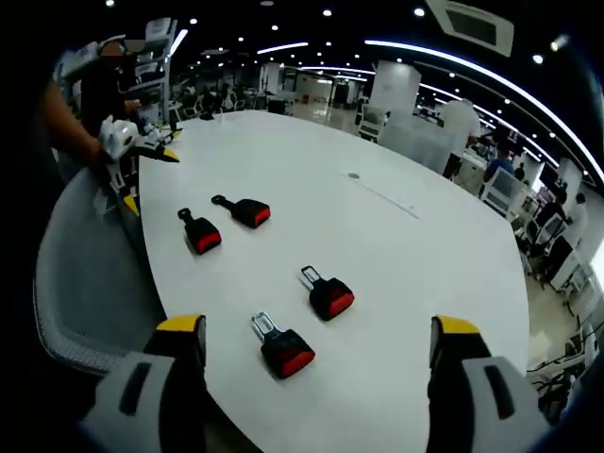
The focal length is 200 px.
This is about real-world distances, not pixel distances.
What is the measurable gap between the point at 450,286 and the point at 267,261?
0.35m

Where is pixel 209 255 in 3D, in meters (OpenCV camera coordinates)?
(-0.154, 0.037, 0.289)

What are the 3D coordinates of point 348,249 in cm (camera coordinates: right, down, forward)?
(7.3, 3.1, 34.6)

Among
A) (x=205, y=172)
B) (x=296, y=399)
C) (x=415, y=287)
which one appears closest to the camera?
(x=296, y=399)

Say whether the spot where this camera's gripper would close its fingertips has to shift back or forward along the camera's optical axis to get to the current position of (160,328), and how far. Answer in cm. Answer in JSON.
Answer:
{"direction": "back", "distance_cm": 4.4}

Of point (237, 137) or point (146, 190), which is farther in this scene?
point (237, 137)

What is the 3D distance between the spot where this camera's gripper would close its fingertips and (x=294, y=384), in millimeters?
118

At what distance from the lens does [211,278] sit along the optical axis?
0.26 meters

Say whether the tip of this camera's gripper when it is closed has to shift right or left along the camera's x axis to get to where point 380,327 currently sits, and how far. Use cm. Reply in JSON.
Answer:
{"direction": "right", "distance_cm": 9.7}

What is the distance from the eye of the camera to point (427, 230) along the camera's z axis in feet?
1.43

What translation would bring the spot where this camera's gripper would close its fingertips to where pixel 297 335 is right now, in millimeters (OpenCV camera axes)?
(-15, 55, 78)

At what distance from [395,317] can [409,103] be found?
5161 mm

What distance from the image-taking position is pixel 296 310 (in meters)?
0.25

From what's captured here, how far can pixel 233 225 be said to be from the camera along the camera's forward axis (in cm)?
35.1

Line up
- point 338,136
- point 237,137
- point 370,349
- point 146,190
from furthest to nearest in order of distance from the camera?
point 338,136 > point 237,137 > point 146,190 > point 370,349

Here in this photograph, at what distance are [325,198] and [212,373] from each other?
41.0 cm

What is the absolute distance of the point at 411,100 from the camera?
352.2 cm

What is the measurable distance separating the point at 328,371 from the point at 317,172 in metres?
0.51

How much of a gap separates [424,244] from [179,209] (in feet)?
1.76

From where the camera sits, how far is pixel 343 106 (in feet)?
16.70

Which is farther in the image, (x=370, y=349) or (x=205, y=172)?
(x=205, y=172)

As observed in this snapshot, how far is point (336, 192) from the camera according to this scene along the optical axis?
49.7cm

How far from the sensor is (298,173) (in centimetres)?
54.8

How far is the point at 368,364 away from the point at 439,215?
0.50 metres

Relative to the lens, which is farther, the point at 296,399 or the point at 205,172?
the point at 205,172

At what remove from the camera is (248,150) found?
2.129 feet

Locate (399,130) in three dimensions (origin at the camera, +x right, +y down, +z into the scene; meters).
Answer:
(0.545, -0.598, 0.984)
